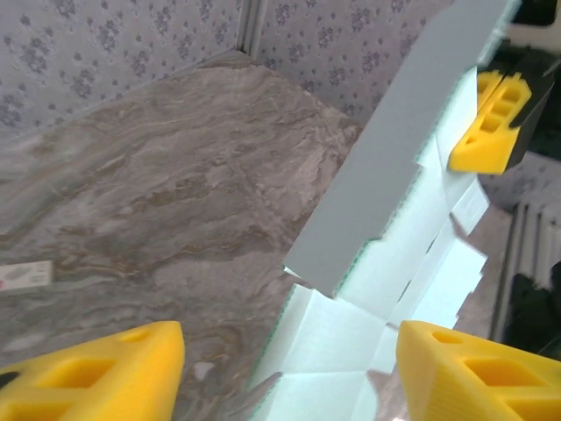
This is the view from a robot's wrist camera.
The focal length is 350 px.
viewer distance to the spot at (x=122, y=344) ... 7.6 centimeters.
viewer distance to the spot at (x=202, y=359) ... 37.7 centimeters.
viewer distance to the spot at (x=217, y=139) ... 60.3 centimeters.
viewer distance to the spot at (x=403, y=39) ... 67.3 centimeters.
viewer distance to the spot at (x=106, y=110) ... 57.7 centimeters.
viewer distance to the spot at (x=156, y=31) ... 61.5 centimeters.
